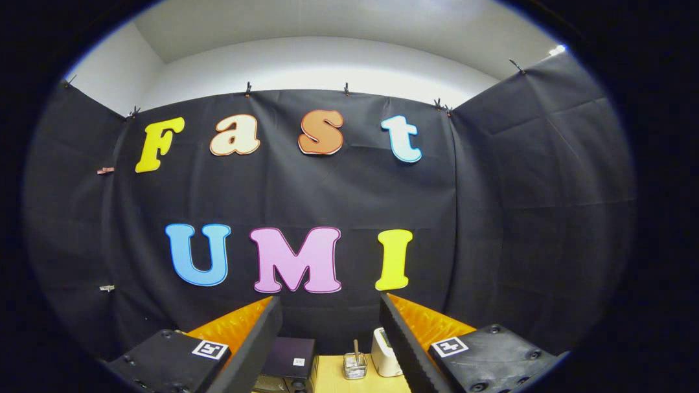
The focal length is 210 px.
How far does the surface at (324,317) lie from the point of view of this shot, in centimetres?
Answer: 78.9 centimetres
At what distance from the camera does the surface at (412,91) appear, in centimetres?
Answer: 134.7 centimetres
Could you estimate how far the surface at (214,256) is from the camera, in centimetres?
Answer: 75.4 centimetres
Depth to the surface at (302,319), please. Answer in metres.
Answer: 0.769 metres
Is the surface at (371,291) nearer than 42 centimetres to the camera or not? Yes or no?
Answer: no
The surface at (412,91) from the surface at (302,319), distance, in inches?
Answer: 69.0 inches
